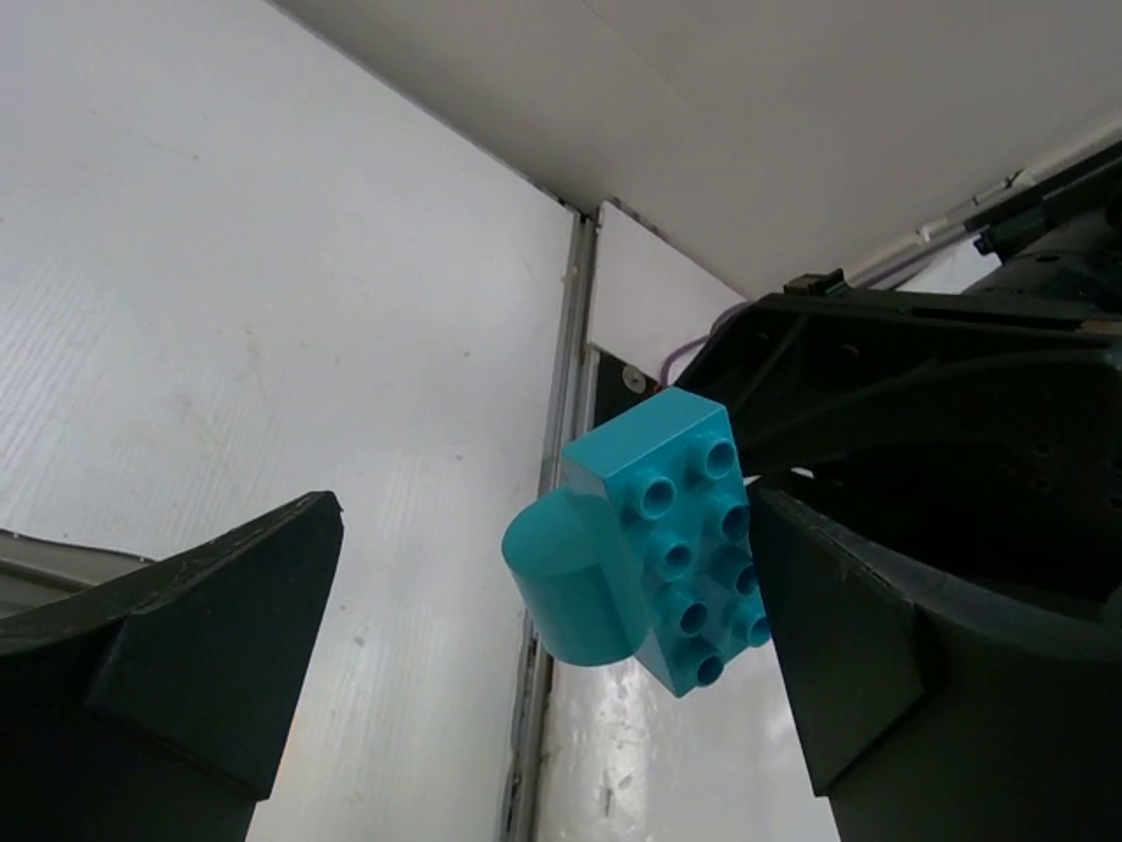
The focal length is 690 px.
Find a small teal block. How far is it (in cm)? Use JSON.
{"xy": [628, 562], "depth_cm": 14.1}
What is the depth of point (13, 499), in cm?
33.1
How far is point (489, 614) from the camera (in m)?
0.48
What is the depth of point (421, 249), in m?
0.55
